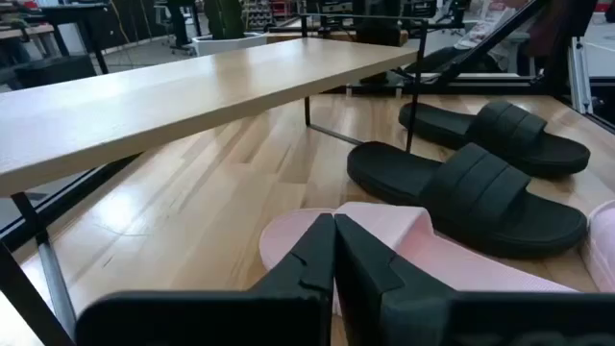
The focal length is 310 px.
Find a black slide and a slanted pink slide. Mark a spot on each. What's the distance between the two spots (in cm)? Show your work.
Black slide: at (513, 225), depth: about 27.8 cm
Slanted pink slide: at (466, 270), depth: about 23.0 cm
Difference across the image: about 7.2 cm
Depth difference = 27.8 - 23.0 = 4.8 cm
Straight-line distance = sqrt(difference across the image^2 + depth difference^2) = sqrt(7.2^2 + 4.8^2) = 8.7 cm
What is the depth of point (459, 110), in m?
0.602
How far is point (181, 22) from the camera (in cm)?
554.0
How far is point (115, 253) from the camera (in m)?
0.303
